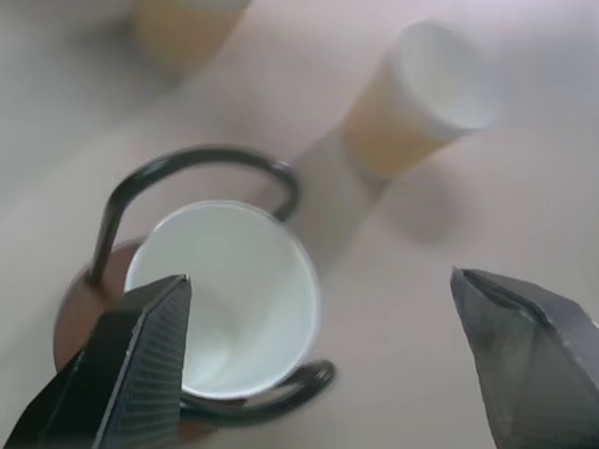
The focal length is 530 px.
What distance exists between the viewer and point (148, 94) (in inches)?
12.04

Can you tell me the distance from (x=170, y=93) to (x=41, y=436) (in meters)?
0.279

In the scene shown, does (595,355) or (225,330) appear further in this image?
(225,330)

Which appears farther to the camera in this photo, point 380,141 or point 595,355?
point 380,141

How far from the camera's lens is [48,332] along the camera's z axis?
239 millimetres

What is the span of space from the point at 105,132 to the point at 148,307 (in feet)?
0.765

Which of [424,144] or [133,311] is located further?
[424,144]

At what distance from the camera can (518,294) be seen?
0.270 feet

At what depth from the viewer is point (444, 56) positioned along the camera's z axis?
31.6 cm

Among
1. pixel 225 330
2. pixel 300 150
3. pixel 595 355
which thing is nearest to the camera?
pixel 595 355

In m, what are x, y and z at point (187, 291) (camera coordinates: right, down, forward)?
(-0.022, 0.013, 0.100)

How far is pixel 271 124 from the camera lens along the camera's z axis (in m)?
0.340

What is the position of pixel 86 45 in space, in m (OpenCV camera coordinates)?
(-0.122, -0.103, 0.298)

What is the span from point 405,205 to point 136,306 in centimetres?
30.4

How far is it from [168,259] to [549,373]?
155 mm

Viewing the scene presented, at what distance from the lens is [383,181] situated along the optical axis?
14.31 inches

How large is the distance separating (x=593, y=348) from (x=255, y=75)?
1.007ft

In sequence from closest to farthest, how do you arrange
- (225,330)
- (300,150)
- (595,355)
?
(595,355) < (225,330) < (300,150)

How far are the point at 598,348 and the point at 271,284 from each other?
167 millimetres

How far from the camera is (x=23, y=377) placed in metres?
0.228

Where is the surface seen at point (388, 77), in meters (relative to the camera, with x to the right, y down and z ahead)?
(0.050, -0.083, 0.303)

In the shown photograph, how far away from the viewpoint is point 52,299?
0.244m

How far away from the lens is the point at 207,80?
326mm
